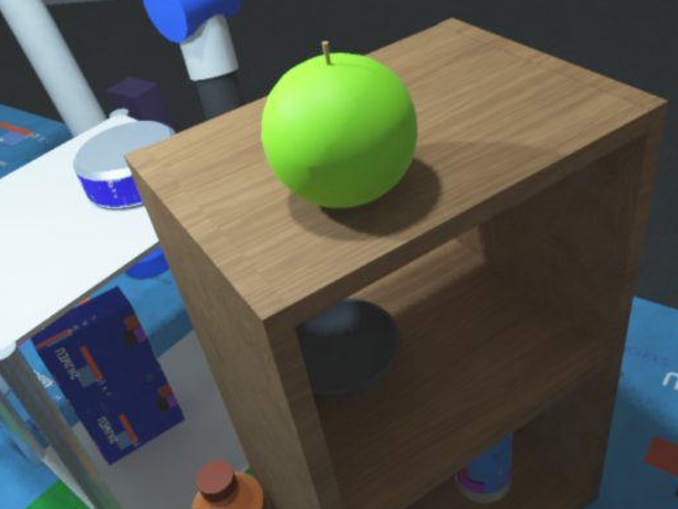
Query: Measure how far the box at pixel (109, 374) and the spot at pixel (31, 151) are from each other. Reply in plain English.
Result: Straight-line distance, the box at pixel (109, 374) to the spot at pixel (31, 151): 79.9 centimeters.
Query: the depth at the box at pixel (109, 374)? Reply in plain English.
Result: The box at pixel (109, 374) sits 67.6 centimeters from the camera.
Query: Check the photo: how much farther is the spot at pixel (506, 486) than the bowl at pixel (348, 348)? Reply in plain English.
Result: The depth of the spot at pixel (506, 486) exceeds that of the bowl at pixel (348, 348) by 9.5 centimeters.
Query: Distance of the spot at pixel (501, 246) relative to the spot at pixel (650, 80)? Reply in plain English.
Result: The estimated distance from the spot at pixel (501, 246) to the spot at pixel (650, 80) is 231.5 centimeters.
Query: Out of the spot at pixel (501, 246) and the spot at pixel (650, 80), which is closer in? Reply in plain English.
Result: Comparing the spot at pixel (501, 246) with the spot at pixel (650, 80), the nearer to the camera is the spot at pixel (501, 246).
Query: Tell me the distance from the viewpoint to the spot at pixel (91, 210). Reply in plain English.
Result: Along the camera's viewing axis, the spot at pixel (91, 210) is 56.4 centimeters out.
Query: What is the Euclidean distance between the spot at pixel (413, 280) and the bowl at pixel (348, 348)? Reply in plain English.
Result: Taking depth into account, the spot at pixel (413, 280) and the bowl at pixel (348, 348) are 9.1 centimeters apart.
